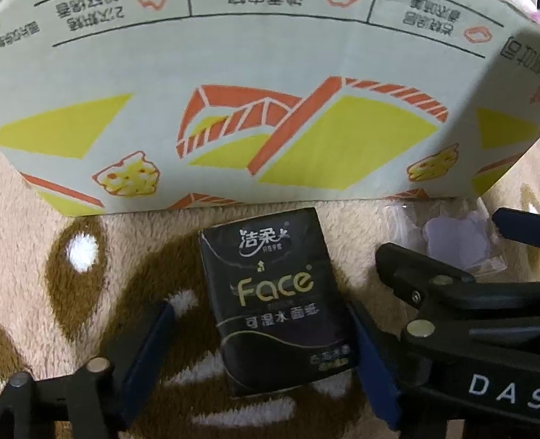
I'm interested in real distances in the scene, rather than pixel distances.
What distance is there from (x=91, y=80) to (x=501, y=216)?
0.19 meters

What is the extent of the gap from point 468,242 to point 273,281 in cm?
10.3

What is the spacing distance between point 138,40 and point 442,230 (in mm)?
142

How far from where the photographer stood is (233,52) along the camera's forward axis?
0.06 meters

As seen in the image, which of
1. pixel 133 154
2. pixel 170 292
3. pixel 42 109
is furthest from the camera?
pixel 170 292

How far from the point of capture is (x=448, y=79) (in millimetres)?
71

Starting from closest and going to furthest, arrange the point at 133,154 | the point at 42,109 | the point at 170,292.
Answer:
the point at 42,109 < the point at 133,154 < the point at 170,292

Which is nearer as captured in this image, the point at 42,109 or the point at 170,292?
the point at 42,109

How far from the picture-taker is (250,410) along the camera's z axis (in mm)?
100

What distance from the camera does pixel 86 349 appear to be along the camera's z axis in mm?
102

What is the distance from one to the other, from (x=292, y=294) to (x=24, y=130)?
10.7 cm

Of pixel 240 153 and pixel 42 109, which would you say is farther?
pixel 240 153

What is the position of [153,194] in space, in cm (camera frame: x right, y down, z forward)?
(-4.8, -1.0, 11.4)

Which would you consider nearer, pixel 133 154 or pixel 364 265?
pixel 133 154

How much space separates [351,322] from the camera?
94mm

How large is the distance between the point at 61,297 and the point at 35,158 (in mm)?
67

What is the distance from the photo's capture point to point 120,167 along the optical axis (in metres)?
0.10

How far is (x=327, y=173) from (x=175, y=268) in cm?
7.5

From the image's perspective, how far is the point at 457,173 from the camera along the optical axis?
0.12m

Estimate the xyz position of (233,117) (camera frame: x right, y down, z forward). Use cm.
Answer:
(-1.1, -3.0, 8.3)

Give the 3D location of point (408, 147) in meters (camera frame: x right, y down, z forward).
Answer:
(0.053, -0.028, 0.102)

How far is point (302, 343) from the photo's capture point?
90mm

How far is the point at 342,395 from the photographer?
102 mm
